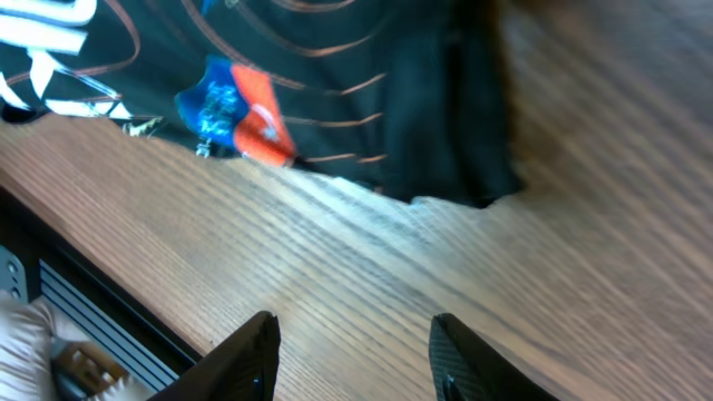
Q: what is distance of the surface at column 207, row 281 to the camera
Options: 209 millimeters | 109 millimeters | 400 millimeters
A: 209 millimeters
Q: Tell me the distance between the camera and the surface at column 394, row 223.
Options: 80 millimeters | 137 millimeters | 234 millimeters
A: 137 millimeters
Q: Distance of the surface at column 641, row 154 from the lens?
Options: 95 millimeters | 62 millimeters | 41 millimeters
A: 95 millimeters
